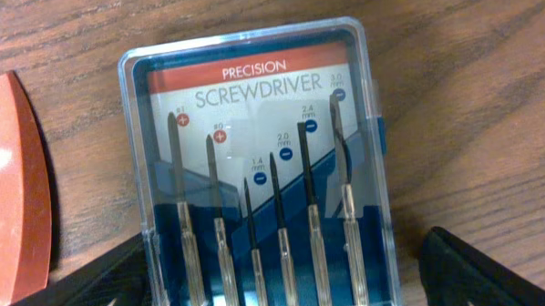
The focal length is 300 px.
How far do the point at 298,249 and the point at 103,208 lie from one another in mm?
68

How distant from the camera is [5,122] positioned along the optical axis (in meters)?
0.095

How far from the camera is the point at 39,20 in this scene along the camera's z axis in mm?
99

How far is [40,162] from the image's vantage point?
3.85 inches

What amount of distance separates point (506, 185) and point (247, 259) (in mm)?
89

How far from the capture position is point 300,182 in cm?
9.0

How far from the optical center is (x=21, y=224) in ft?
0.300

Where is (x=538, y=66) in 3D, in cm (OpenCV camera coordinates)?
(8.8, -2.9, 9.6)

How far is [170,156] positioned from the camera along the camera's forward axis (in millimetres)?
91

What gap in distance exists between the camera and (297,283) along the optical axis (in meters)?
0.090

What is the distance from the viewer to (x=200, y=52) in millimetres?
87

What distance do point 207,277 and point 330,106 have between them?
6.4 cm

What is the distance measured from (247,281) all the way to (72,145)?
74 millimetres

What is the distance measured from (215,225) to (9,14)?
0.100m

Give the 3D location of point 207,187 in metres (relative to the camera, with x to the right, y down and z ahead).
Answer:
(-0.020, 0.010, 0.091)

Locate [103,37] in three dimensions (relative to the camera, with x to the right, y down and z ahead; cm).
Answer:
(-5.7, -3.9, 9.9)

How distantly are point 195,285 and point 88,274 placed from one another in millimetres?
30

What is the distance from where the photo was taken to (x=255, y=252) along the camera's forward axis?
3.58 inches
